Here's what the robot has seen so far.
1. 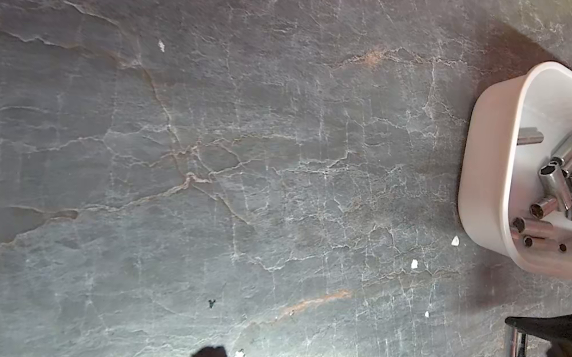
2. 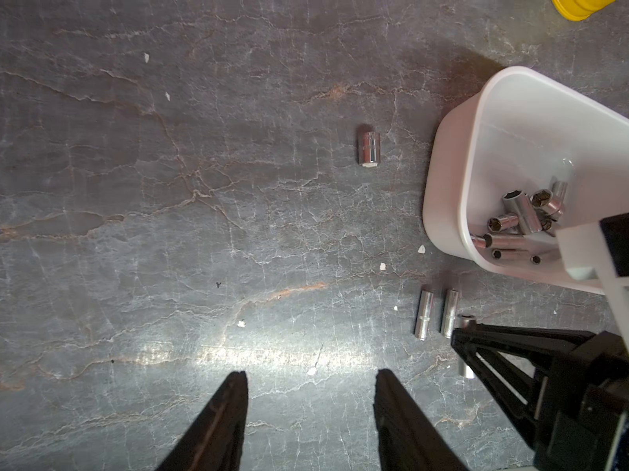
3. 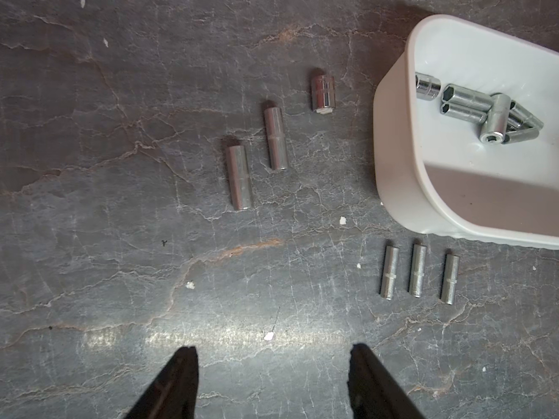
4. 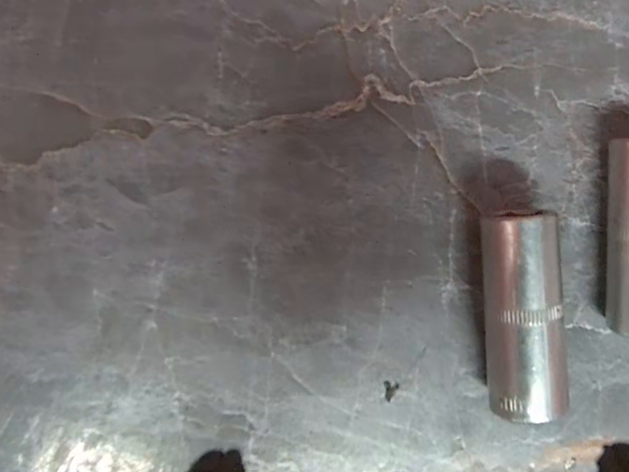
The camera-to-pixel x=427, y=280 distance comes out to 16.6 cm.
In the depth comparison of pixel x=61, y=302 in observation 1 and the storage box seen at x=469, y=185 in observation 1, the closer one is pixel x=61, y=302 in observation 1.
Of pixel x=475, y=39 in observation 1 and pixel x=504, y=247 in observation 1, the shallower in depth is pixel x=504, y=247 in observation 1.
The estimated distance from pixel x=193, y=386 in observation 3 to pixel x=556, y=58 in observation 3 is 37.4 cm.
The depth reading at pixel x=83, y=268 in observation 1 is 23.7 cm.
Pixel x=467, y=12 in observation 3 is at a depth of 30.1 cm.
